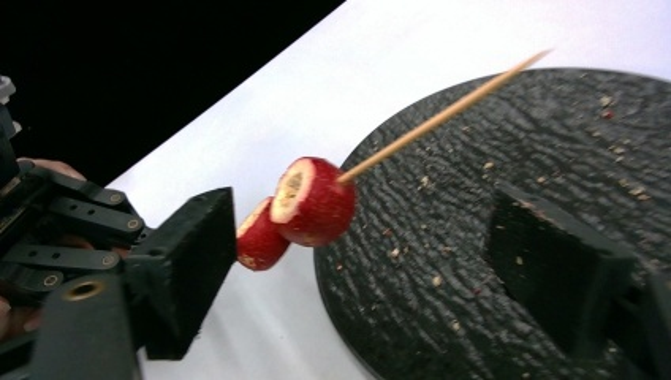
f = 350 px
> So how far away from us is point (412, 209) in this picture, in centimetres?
21
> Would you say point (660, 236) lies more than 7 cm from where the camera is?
yes
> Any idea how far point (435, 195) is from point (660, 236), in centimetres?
10
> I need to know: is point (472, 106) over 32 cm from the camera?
no
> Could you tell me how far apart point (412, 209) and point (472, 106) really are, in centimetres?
8
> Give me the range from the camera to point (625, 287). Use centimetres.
6
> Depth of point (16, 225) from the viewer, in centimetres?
16
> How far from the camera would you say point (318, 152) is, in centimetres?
30
